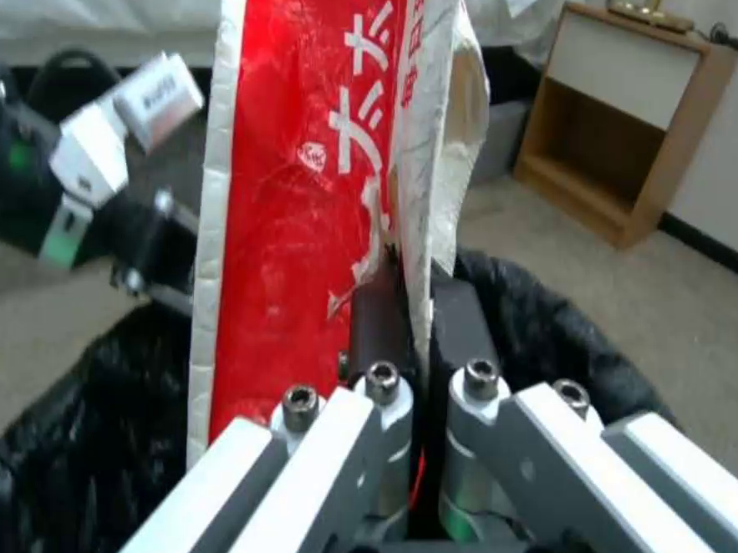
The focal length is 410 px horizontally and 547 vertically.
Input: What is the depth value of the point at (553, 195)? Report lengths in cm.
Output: 132.0
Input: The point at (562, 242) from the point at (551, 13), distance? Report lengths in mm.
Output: 524
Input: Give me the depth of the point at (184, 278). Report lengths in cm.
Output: 20.8
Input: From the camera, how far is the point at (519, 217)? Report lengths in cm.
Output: 120.8
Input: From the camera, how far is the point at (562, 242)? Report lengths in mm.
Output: 1155
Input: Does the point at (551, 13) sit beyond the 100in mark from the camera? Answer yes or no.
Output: no
